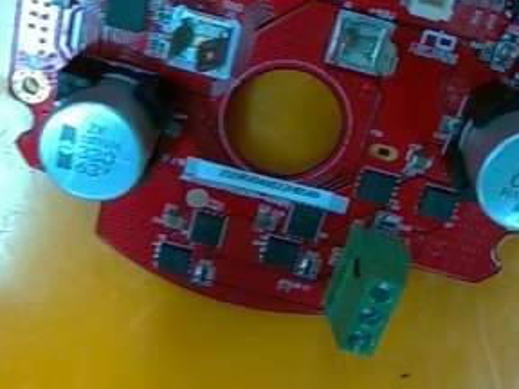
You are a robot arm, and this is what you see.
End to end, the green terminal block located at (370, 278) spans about 0.02 m.
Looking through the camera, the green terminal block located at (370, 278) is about 0.11 m away.
